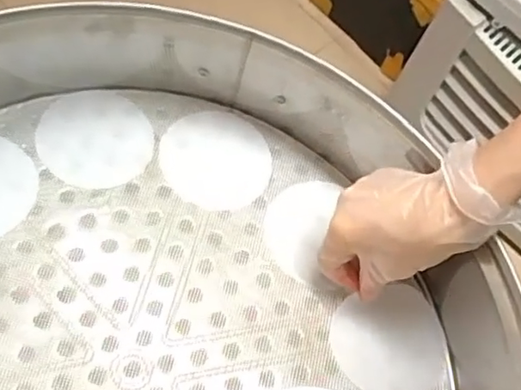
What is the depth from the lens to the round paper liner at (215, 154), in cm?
49.8
